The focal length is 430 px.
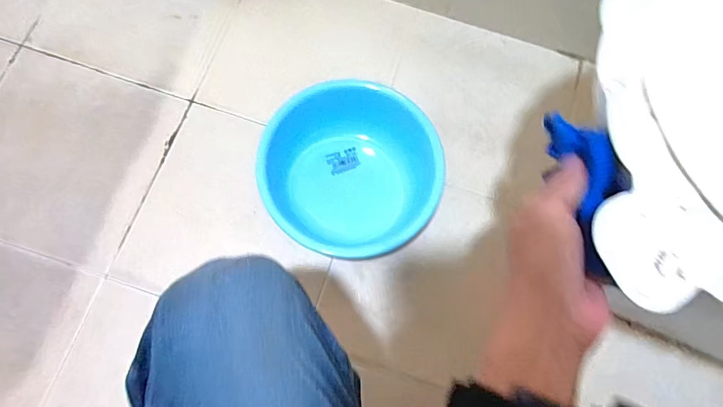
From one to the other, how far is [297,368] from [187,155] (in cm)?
51.5

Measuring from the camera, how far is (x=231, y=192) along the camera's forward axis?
2.197 feet

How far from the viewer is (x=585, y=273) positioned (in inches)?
10.51

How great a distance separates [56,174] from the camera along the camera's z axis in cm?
69.8

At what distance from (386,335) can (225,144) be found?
1.275 ft

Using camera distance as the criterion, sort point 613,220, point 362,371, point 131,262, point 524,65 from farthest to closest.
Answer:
point 524,65 > point 131,262 > point 362,371 > point 613,220

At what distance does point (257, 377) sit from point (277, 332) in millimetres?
28

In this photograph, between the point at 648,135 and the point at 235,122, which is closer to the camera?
the point at 648,135

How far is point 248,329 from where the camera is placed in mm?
267

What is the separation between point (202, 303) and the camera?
0.268m

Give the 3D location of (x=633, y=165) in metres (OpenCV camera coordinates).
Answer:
(0.165, -0.023, 0.258)

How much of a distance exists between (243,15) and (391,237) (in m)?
0.511

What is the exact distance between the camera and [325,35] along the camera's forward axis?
791mm

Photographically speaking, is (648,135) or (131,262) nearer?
(648,135)

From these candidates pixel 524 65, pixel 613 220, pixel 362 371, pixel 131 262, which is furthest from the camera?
pixel 524 65

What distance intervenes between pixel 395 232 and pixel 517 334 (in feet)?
1.200

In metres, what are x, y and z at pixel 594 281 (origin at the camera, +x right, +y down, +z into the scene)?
(0.147, 0.049, 0.268)

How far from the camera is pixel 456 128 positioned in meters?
0.713

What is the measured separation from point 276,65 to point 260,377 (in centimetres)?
63.0

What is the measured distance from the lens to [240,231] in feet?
2.134

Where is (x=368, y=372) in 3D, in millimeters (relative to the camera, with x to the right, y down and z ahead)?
(9, 231, 583)

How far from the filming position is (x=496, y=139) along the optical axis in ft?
2.336

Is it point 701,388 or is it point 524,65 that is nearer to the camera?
point 701,388
